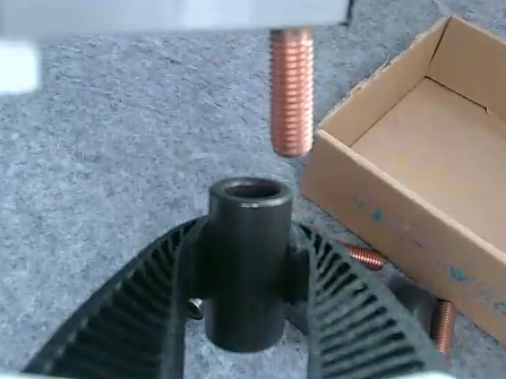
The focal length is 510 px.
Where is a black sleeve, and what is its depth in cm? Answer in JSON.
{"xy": [243, 259], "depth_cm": 10.8}
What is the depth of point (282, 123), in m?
0.11
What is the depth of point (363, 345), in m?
0.08
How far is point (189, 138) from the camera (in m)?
0.31
